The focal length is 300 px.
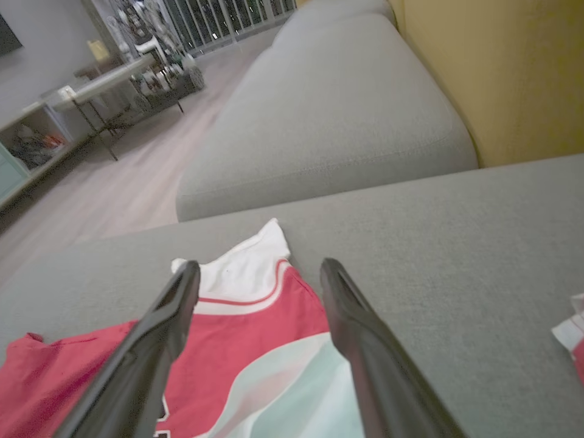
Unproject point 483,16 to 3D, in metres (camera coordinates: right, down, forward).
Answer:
(0.260, -0.276, 0.450)

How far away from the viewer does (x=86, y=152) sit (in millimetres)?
2519

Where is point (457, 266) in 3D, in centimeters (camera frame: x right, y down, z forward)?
(13.0, 3.8, 25.0)

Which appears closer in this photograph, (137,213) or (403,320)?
(403,320)

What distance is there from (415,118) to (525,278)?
1.235 ft

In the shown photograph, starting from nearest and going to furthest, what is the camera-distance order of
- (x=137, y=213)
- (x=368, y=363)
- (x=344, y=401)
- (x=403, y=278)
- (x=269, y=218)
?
(x=368, y=363), (x=344, y=401), (x=403, y=278), (x=269, y=218), (x=137, y=213)

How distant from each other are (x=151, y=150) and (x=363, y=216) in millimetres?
2002

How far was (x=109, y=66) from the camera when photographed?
8.836 feet

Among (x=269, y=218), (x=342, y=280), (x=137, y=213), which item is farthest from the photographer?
(x=137, y=213)

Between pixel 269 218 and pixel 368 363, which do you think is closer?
pixel 368 363

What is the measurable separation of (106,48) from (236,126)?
297.2cm

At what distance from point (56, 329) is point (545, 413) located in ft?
1.482

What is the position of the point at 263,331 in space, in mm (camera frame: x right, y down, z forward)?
(-23, 90, 232)

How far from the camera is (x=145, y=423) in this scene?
0.058m

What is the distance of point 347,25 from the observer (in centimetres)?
118.0

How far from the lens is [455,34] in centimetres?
57.7

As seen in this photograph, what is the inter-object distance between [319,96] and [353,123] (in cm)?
17.3

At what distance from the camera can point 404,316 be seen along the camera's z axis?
0.741 ft

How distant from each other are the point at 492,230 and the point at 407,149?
25.5cm

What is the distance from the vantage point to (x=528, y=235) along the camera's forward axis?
0.260 metres

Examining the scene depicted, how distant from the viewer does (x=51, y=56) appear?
8.123 ft

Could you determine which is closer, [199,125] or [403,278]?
[403,278]

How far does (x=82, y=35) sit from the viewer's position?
2849mm
